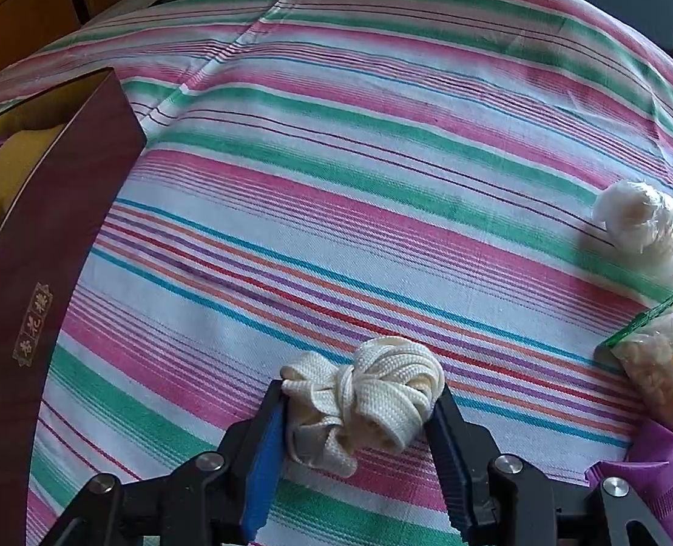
(1) Compute the depth of the point at (301, 177) in camera coordinates. Roughly is fine. Write numbers in words.
Solution: seventeen centimetres
(2) The point at (627, 526) further away than the point at (81, 303)?
Solution: no
(3) Is the distance from the camera to the point at (439, 502) greater than the distance to the point at (157, 116)?
Solution: no
